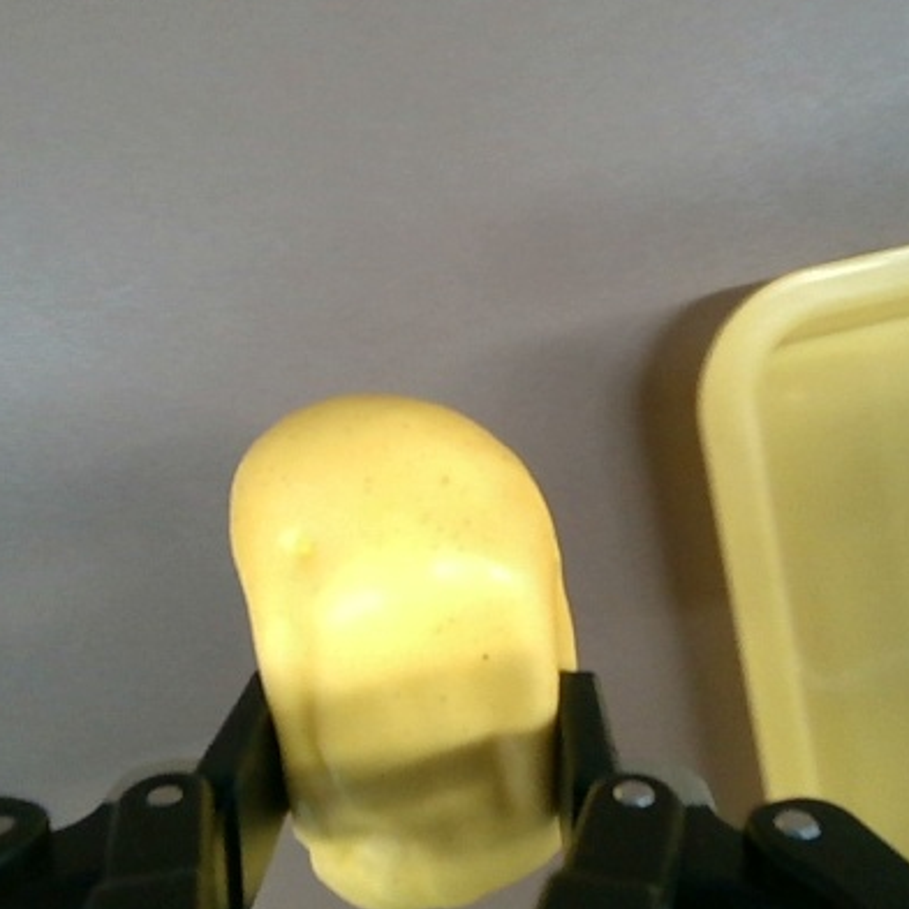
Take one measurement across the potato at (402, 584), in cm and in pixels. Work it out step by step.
Actual size ≈ 8.3 cm
Opposite edges: (361, 398), (473, 901)
Size in pixels = √((473 − 361)² + (901 − 398)²) = 515 px
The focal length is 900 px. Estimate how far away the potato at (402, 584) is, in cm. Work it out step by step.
Distance = focal length × actual size / size in pixels = 900 × 8.3 / 515 = 14.5 cm
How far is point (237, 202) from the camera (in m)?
0.260
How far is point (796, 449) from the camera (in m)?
0.278
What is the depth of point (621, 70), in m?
0.259
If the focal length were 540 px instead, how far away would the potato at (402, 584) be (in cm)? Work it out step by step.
Distance = focal length × actual size / size in pixels = 540 × 8.3 / 515 = 8.7 cm
